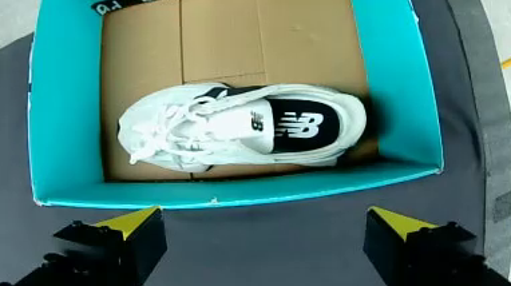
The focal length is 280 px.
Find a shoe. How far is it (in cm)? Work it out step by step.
Pixel: (190, 127)
Edge pixels: (242, 88), (242, 163)
Size in pixels = 163 - 88 = 75 px
Physical size ≈ 7.7 cm
Distance = focal length * physical size / size in pixels = 280 * 7.7 / 75 = 28.7 cm
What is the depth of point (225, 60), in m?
0.381
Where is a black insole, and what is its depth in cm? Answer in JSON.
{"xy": [307, 124], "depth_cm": 31.8}
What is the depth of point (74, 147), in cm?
29.4
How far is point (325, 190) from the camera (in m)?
0.208
